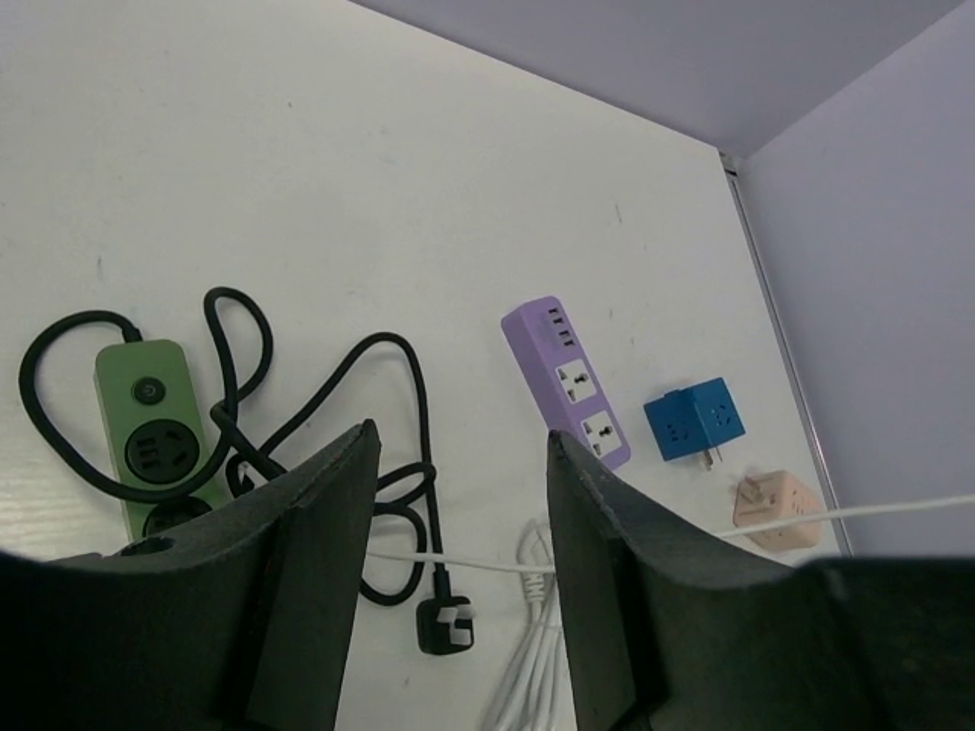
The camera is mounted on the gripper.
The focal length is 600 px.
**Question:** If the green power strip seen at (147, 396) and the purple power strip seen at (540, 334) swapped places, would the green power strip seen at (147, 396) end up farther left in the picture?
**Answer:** No.

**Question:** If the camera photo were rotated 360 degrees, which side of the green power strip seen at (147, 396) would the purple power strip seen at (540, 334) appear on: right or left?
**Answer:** Right.

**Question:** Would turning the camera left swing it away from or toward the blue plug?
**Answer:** Away from.

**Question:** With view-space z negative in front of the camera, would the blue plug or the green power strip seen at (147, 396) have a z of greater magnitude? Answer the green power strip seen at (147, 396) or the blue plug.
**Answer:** The blue plug.

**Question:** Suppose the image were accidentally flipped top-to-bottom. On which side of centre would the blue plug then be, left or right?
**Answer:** Right.

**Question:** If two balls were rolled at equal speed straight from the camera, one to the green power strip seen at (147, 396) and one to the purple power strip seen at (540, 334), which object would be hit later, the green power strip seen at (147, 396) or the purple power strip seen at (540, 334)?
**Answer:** The purple power strip.

